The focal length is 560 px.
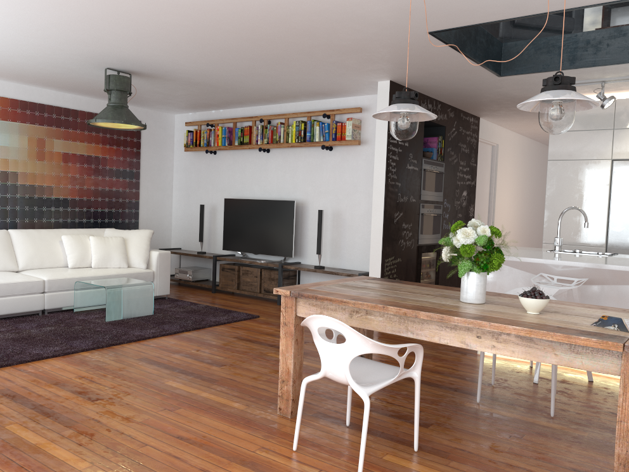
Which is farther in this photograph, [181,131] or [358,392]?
[181,131]

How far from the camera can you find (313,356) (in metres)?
4.55

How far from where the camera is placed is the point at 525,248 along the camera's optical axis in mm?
5220

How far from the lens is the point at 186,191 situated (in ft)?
27.4

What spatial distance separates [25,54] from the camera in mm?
5243

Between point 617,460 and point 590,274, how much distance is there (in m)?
2.30

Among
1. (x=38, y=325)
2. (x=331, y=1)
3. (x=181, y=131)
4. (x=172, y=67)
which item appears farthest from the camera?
(x=181, y=131)

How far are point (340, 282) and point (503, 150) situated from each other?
19.1 ft

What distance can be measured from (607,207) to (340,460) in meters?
4.53

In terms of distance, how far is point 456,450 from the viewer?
2.86 meters

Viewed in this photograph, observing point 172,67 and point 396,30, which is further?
point 172,67

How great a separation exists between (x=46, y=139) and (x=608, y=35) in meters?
6.20

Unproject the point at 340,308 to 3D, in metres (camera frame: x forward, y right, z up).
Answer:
(2.99, 0.14, -0.39)

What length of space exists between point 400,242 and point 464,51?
2168 mm

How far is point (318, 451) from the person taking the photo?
9.13ft

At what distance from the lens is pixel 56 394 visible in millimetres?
3430

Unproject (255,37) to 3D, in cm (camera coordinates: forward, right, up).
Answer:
(440, -46, 155)

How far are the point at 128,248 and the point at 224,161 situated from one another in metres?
1.96

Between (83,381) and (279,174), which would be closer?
(83,381)

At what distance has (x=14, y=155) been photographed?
6636 mm

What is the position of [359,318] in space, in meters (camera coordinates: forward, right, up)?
(2.92, 0.23, -0.43)

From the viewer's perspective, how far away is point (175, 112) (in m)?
8.29

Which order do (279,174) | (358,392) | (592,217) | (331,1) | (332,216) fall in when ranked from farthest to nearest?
(279,174) > (332,216) > (592,217) > (331,1) > (358,392)
